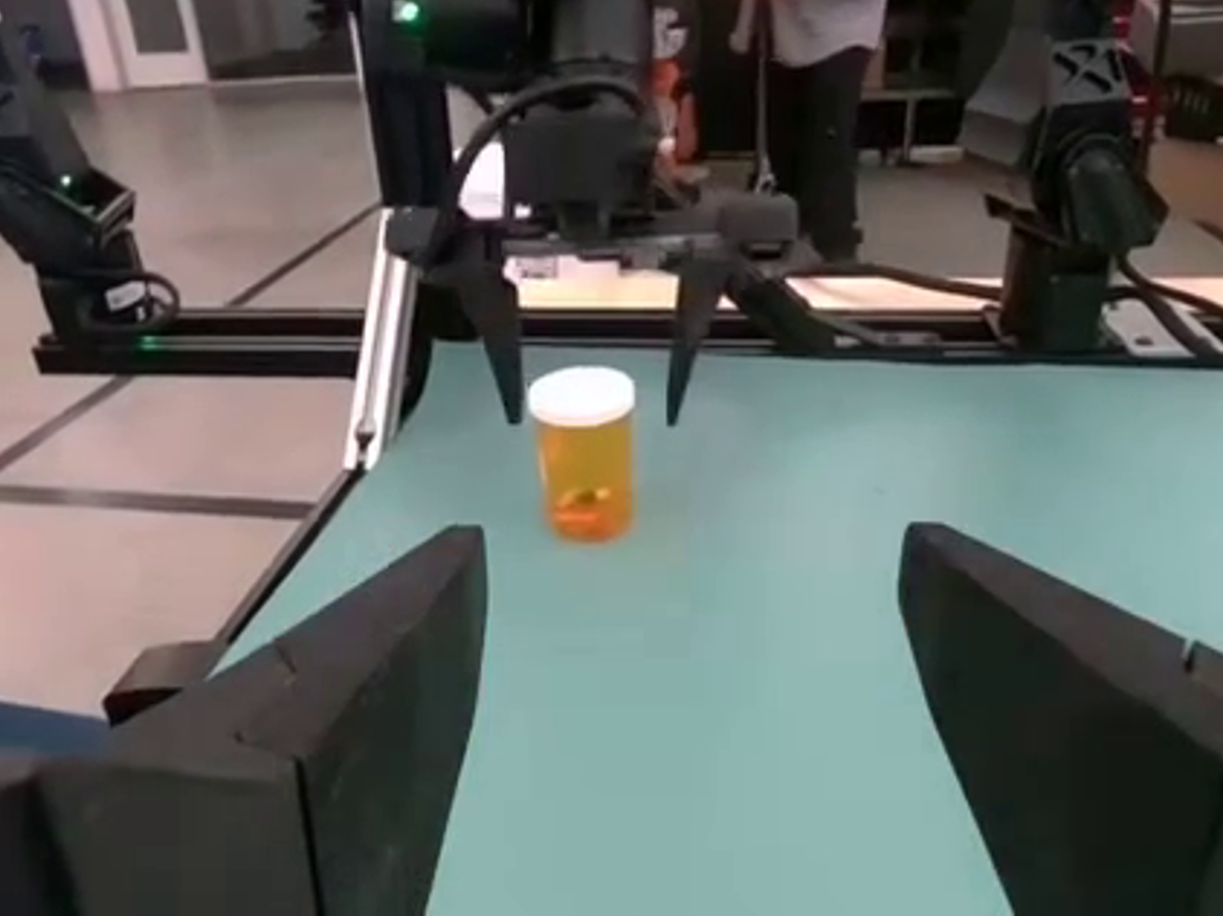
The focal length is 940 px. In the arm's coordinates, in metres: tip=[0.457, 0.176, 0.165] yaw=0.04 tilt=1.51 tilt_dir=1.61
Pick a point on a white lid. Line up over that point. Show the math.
White lid: pixel (583, 395)
Spot straight below the gripper: below the picture
Offset right in the picture ≈ -0.025 m
Offset up in the picture ≈ 0.272 m
Picture right, in the arm's axes = (cos(yaw), sin(yaw)) = (cos(0.04), sin(0.04)) = (0.999, 0.040)
Picture up, in the arm's axes = (-sin(yaw), cos(yaw)) = (-0.040, 0.999)
Move = offset right × picture right + offset up × picture up = -0.025 × (0.999, 0.040) + 0.272 × (-0.040, 0.999) = (-0.036, 0.271) m
Target = tip + move = (0.457, 0.176) + (-0.036, 0.271) = (0.421, 0.447) m
Length of the move = √((-0.036)² + 0.271²) = 0.273 m
Lined up already (within 0.02 m)? 0.273 ≥ 0.02, so no
